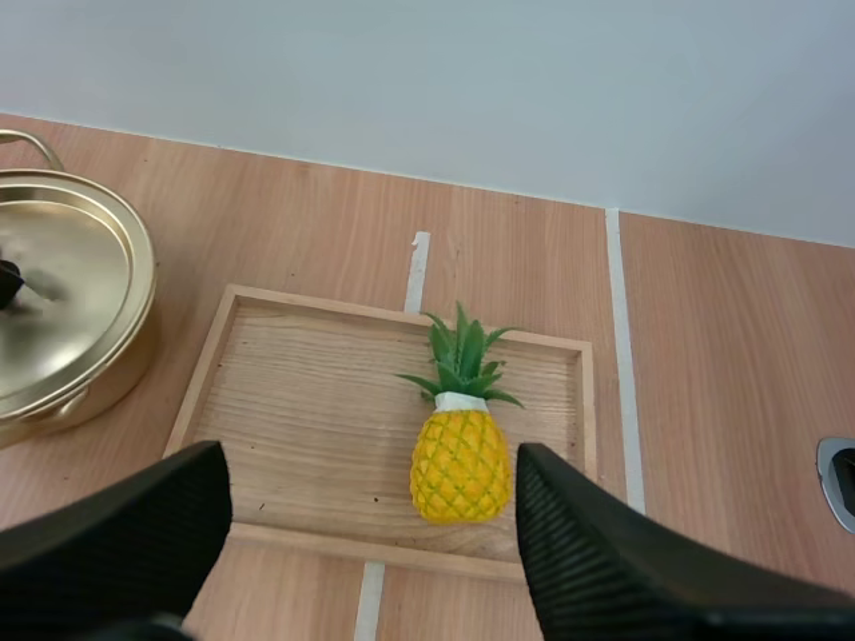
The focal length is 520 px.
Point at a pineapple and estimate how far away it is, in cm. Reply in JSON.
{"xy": [461, 461], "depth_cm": 27.4}
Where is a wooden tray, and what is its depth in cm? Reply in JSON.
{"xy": [307, 407], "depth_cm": 33.8}
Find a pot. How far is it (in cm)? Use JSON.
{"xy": [78, 326], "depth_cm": 28.3}
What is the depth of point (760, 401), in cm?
38.4
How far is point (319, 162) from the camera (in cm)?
45.1
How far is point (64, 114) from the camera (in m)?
0.435
